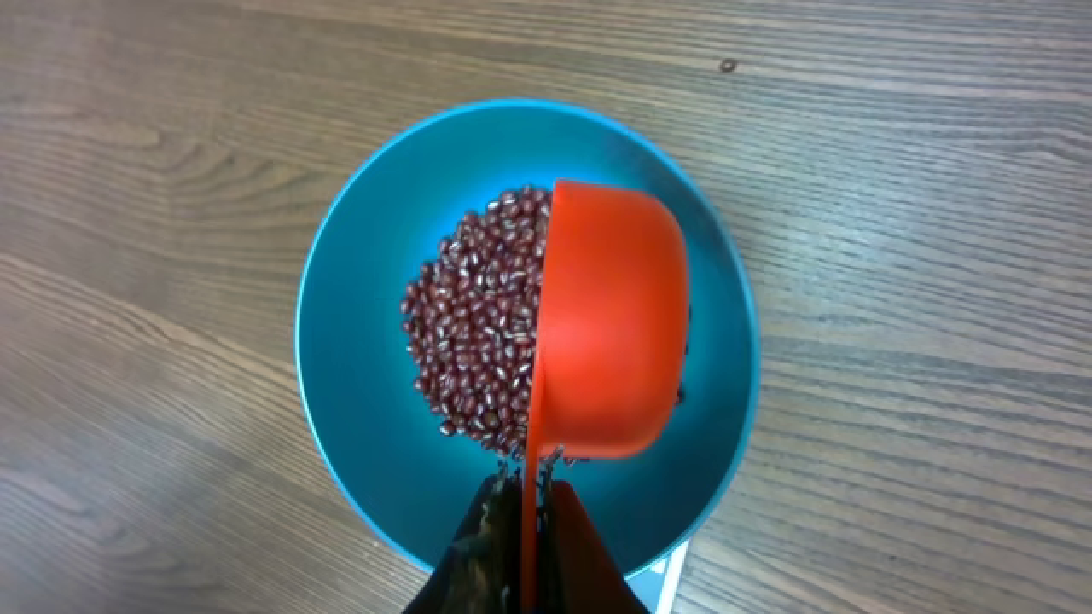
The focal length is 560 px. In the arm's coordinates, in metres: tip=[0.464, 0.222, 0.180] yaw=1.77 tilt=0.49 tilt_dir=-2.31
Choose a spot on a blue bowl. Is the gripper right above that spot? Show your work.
Blue bowl: at (495, 145)
Going straight down, the gripper lands at: (570, 470)
Error right in the image ≈ -0.052 m
Error up in the image ≈ 0.091 m
Image right, in the arm's axes = (cos(yaw), sin(yaw)) = (cos(1.77), sin(1.77)) = (-0.198, 0.980)
Image up, in the arm's axes = (-sin(yaw), cos(yaw)) = (-0.980, -0.198)
Move = error right × image right + error up × image up = -0.052 × (-0.198, 0.980) + 0.091 × (-0.980, -0.198) = (-0.079, -0.069) m
Goal = tip + move = (0.464, 0.222) + (-0.079, -0.069) = (0.385, 0.153) m
Distance to move = √((-0.079)² + (-0.069)²) = 0.105 m
Lined up (within 0.02 m)? 0.105 ≥ 0.02, so no
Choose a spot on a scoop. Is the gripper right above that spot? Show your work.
Scoop: at (616, 282)
Going straight down, the gripper lands at: (570, 470)
Error right in the image ≈ 0.011 m
Error up in the image ≈ 0.039 m
Image right, in the arm's axes = (cos(yaw), sin(yaw)) = (cos(1.77), sin(1.77)) = (-0.198, 0.980)
Image up, in the arm's axes = (-sin(yaw), cos(yaw)) = (-0.980, -0.198)
Move = error right × image right + error up × image up = 0.011 × (-0.198, 0.980) + 0.039 × (-0.980, -0.198) = (-0.040, 0.003) m
Goal = tip + move = (0.464, 0.222) + (-0.040, 0.003) = (0.424, 0.225) m
Distance to move = √((-0.040)² + 0.003²) = 0.040 m
Lined up (within 0.02 m)? 0.040 ≥ 0.02, so no
